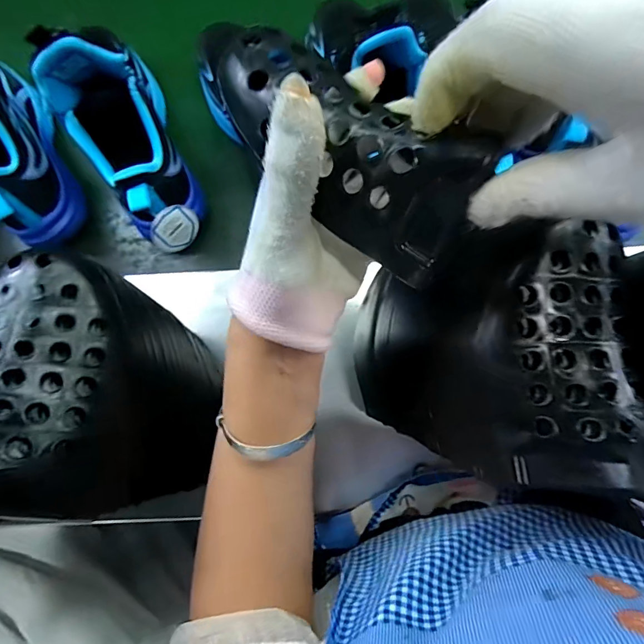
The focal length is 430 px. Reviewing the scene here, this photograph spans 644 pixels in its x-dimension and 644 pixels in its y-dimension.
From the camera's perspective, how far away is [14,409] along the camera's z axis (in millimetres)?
205

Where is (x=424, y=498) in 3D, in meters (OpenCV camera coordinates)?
(0.087, 0.150, 0.367)

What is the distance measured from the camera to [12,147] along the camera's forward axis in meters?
0.40

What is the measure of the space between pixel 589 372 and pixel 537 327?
3.1cm

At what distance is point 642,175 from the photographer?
0.407 feet

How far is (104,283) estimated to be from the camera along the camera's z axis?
249mm

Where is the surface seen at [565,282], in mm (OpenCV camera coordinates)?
(120, -19, 213)

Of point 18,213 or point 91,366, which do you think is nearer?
point 91,366

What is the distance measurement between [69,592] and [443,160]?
522 millimetres

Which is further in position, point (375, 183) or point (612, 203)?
point (375, 183)

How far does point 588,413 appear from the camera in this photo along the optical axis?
201 mm

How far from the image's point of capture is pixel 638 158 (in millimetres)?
122

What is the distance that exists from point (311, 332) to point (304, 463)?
0.10 metres

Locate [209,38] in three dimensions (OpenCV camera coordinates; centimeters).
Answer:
(-12.1, -30.4, 46.3)

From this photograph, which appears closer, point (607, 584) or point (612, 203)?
point (612, 203)

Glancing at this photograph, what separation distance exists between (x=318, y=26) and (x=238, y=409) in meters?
0.43

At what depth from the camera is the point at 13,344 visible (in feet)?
0.72

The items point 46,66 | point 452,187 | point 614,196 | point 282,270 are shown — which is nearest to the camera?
point 614,196

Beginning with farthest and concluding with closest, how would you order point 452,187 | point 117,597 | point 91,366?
point 117,597, point 91,366, point 452,187

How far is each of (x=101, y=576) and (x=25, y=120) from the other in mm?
472

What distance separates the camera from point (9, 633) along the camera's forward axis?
420 millimetres

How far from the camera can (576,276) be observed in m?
0.21

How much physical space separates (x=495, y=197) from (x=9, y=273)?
0.24 meters
